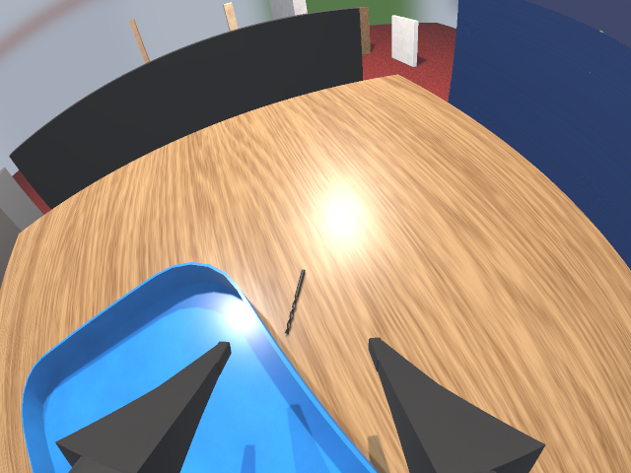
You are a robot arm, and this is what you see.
nearer to end effector point [225, 309] vs point [295, 437]	point [295, 437]
fingertip centering move for point [250, 259] (cm; count right and up as positive)	[-4.8, 2.3]
the drill bit at pixel [295, 302] left/right from fingers (cm; use signs: + is right)	-0.6
approach-axis distance from the jaw tips to the drill bit at pixel [295, 302] (cm)	7.7
point [250, 259] ahead of fingertips along the approach axis (cm)	11.4
